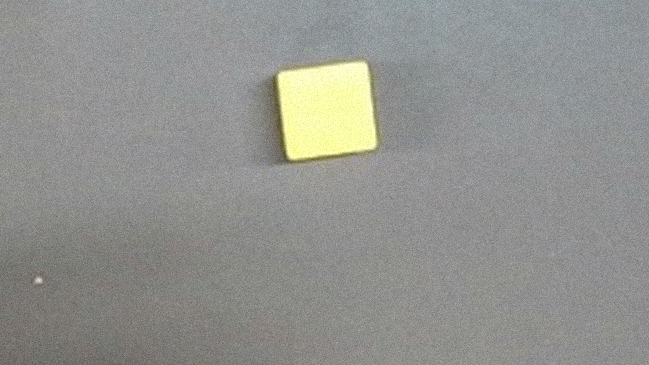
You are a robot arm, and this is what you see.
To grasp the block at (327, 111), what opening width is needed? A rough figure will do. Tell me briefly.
Somewhere near 5 cm.

